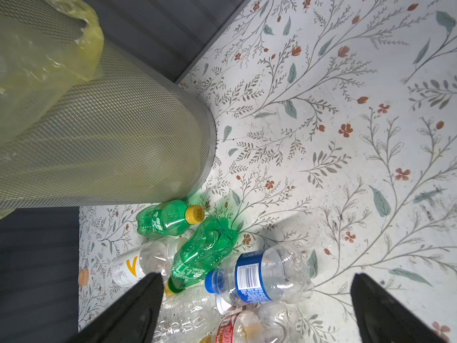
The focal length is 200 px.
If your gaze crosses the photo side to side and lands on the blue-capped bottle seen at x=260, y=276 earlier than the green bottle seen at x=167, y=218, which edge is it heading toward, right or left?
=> left
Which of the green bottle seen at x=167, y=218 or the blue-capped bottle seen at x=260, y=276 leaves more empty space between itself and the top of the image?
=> the blue-capped bottle
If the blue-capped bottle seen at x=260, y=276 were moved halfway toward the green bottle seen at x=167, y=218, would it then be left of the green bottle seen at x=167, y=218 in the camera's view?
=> no
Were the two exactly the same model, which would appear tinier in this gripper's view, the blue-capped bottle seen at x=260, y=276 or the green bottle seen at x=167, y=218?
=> the green bottle
